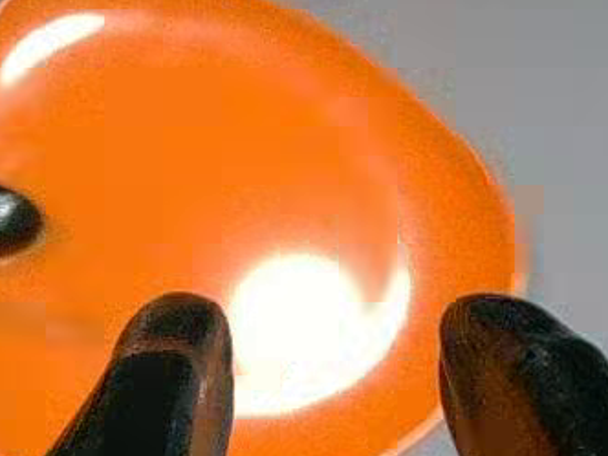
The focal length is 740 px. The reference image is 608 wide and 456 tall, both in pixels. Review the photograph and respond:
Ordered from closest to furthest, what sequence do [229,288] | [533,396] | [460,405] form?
[533,396], [460,405], [229,288]

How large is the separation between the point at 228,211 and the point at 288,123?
5.2 cm

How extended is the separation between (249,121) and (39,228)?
0.329 feet

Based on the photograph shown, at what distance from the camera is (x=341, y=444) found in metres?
0.234

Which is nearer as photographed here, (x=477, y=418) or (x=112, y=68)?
(x=477, y=418)

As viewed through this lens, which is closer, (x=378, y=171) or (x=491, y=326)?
(x=491, y=326)

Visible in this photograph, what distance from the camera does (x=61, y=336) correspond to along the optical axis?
0.249m

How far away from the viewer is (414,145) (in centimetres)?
31.5

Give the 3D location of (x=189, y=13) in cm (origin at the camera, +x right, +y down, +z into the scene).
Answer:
(-5.0, -9.2, 32.2)

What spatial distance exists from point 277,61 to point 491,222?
0.376 ft

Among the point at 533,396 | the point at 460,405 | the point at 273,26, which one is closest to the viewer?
the point at 533,396

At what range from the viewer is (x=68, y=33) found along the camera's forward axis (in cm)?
30.3

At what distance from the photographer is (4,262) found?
24.3 cm

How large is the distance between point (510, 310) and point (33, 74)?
9.91 inches

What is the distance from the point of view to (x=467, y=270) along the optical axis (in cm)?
29.9

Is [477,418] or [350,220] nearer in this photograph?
[477,418]

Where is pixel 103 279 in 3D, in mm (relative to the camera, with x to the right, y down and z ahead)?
(-72, 19, 262)

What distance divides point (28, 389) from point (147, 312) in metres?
0.163

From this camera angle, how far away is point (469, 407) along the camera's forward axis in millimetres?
92

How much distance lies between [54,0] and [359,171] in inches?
5.61

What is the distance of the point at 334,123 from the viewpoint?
0.318 m

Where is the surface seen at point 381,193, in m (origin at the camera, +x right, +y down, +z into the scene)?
(0.031, -0.014, 0.306)

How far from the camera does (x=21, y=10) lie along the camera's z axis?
0.962ft
